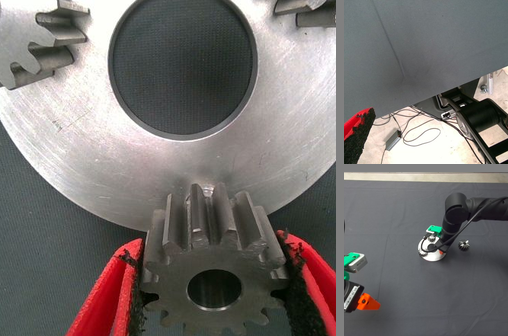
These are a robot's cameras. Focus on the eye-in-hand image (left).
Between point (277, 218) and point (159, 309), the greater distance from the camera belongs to point (277, 218).
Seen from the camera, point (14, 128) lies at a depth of 4.3 inches.
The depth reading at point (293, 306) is 2.9 inches.
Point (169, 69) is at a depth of 4.2 inches.
